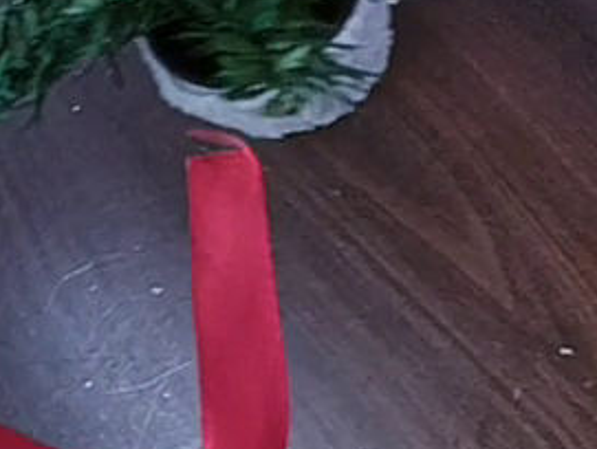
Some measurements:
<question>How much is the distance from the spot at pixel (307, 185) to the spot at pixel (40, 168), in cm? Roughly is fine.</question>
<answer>approx. 15 centimetres</answer>
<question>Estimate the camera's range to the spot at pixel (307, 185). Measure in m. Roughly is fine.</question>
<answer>approx. 0.33 metres</answer>
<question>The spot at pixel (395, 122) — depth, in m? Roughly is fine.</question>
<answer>approx. 0.32 metres</answer>
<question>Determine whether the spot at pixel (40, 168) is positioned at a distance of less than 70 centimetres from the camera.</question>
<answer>yes</answer>
